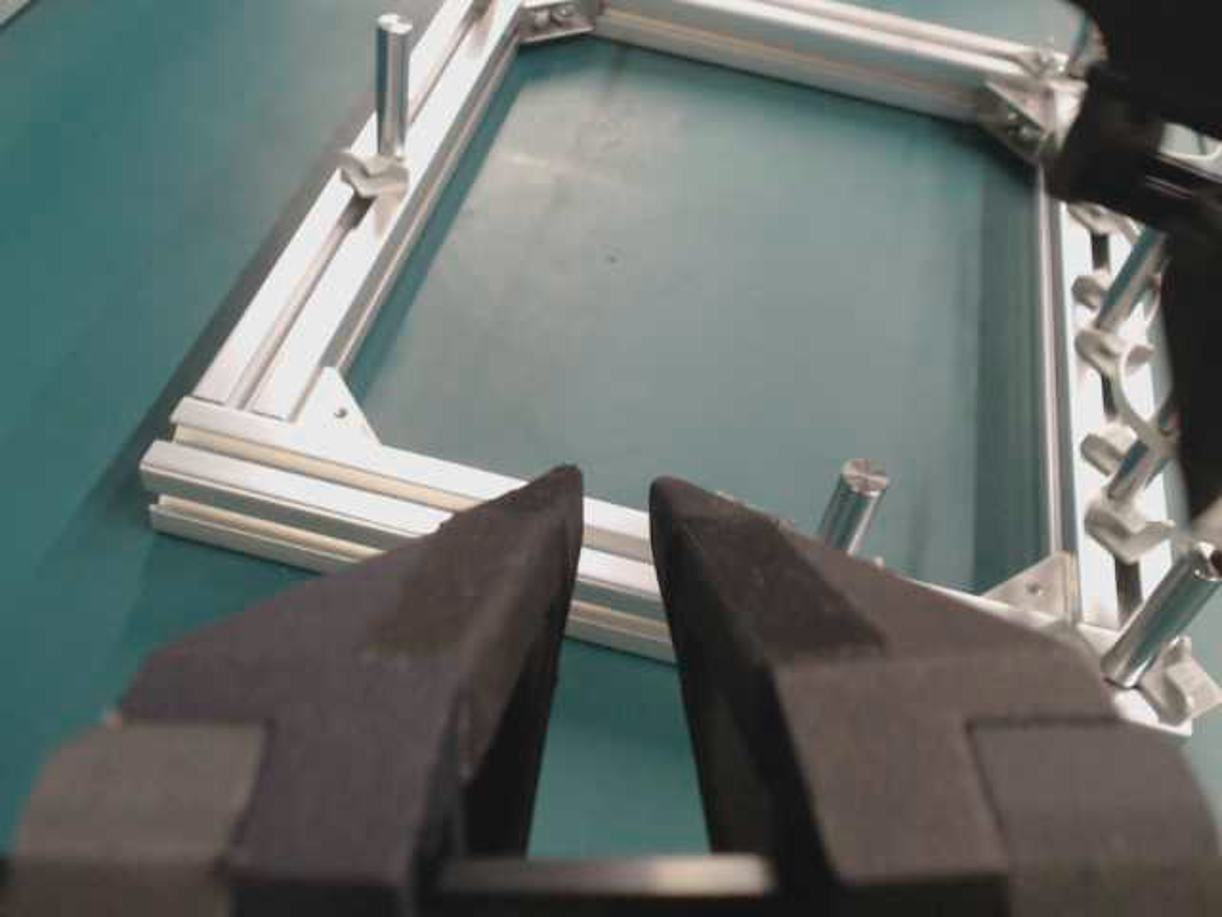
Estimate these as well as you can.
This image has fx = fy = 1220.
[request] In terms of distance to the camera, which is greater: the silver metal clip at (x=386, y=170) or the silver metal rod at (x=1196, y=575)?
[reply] silver metal clip
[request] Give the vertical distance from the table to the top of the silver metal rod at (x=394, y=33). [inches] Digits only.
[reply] 3.3
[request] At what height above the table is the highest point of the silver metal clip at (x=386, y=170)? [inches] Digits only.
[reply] 3.3
